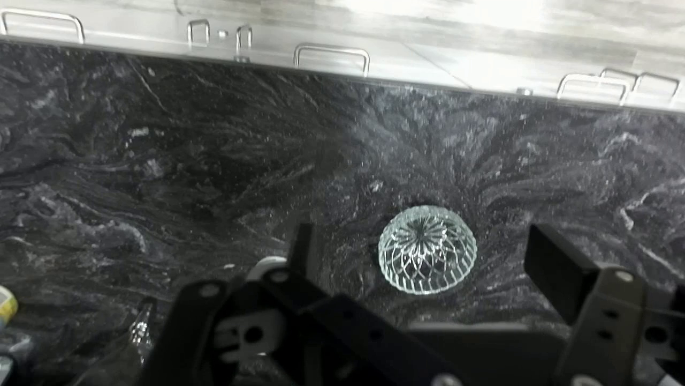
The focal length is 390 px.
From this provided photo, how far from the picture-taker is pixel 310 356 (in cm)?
9.7

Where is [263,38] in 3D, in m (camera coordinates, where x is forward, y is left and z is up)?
(0.436, 0.092, 0.171)

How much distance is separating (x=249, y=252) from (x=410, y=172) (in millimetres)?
257

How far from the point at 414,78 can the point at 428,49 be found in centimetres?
3.5

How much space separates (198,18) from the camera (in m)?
0.424

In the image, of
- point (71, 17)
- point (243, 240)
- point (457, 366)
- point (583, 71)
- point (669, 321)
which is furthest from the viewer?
point (243, 240)

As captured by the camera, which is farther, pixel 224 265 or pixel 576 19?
pixel 224 265

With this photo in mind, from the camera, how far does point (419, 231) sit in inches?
20.21

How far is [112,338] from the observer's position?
0.638 m

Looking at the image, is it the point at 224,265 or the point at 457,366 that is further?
the point at 224,265

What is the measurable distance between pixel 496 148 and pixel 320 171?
0.747ft

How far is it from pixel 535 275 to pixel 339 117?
358mm

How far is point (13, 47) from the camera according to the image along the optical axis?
16.97 inches

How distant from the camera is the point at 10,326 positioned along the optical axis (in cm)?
62.1

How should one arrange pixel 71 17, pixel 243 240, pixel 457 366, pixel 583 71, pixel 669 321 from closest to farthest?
pixel 457 366
pixel 669 321
pixel 71 17
pixel 583 71
pixel 243 240

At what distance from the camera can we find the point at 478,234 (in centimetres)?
56.5

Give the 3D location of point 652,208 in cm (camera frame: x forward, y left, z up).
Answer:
(55.4, -43.2, -2.1)

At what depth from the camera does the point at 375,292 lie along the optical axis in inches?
24.07

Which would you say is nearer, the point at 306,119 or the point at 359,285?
the point at 306,119

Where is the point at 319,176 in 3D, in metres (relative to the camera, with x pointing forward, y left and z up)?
(0.515, 0.035, 0.023)

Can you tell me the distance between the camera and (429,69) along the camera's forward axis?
1.498 ft

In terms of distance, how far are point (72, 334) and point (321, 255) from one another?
429 mm

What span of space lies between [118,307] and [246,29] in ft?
1.533
